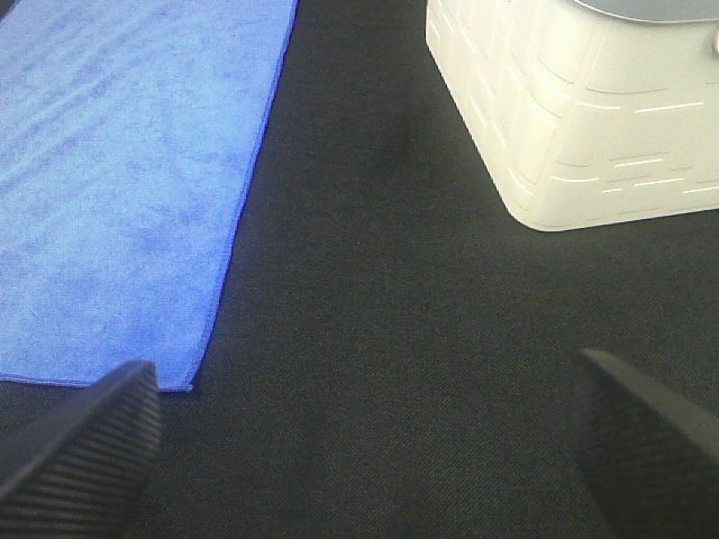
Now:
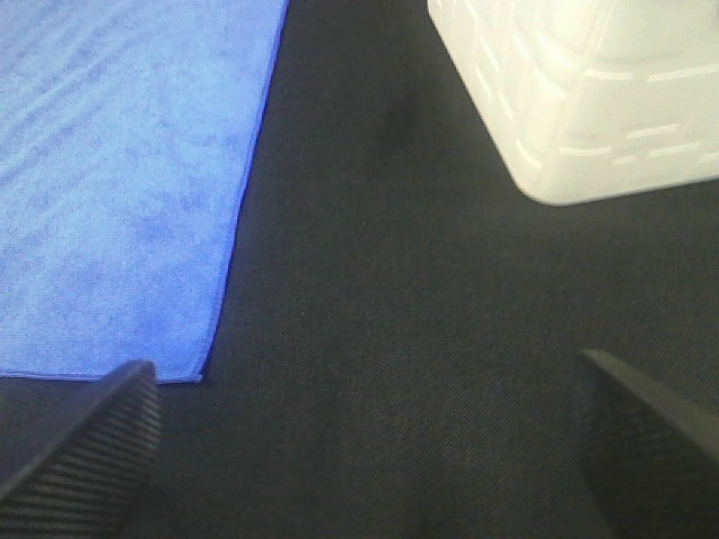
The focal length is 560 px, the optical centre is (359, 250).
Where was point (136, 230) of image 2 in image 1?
[134, 241]
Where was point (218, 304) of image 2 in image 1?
[212, 317]
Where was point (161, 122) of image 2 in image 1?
[163, 138]
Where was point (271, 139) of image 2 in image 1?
[270, 158]
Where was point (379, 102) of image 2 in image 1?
[376, 127]
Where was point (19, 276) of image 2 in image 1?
[15, 282]
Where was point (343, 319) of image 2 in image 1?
[335, 335]
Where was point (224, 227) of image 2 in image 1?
[220, 241]
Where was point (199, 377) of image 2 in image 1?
[190, 387]
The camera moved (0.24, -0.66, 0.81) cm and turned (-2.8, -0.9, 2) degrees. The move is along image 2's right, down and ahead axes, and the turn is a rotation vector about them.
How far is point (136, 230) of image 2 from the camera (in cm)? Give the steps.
In image 1: (134, 241)
Lens distortion: small
With the camera's turn undone = (134, 241) rotated by (2.8, 0.9, -2) degrees = (143, 221)
Disparity in y = 221 - 230 = -9 px, too small to triangulate
Depth ≈ 42.1 cm
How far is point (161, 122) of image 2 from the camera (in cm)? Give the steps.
In image 1: (163, 138)
Lens distortion: small
With the camera's turn undone = (163, 138) rotated by (2.8, 0.9, -2) degrees = (166, 117)
Disparity in x = 166 - 161 = 5 px, too small to triangulate
Depth ≈ 48.3 cm
